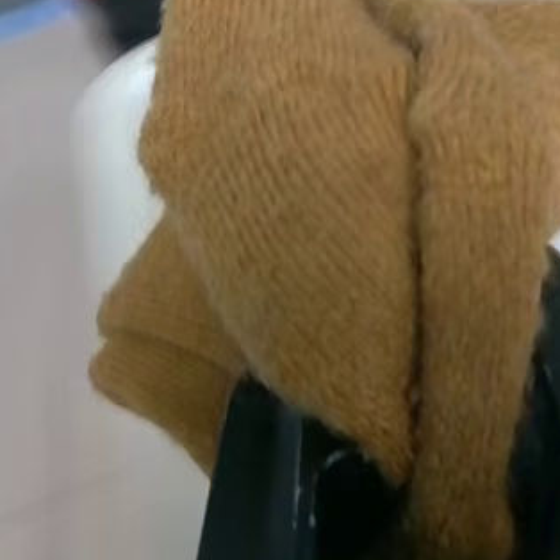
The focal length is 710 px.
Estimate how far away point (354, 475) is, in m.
0.06
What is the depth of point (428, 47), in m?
0.07
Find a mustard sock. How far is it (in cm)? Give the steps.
Position in the image: (371, 195)
Endpoints: (148, 179), (541, 320)
Span in the image = √((541 - 148)² + (320 - 179)²) = 418 px
Actual span ≈ 3.7 cm
Distance = focal length · actual span / span in the image = 710 · 3.7 / 418 = 6.3 cm
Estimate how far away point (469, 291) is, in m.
0.06
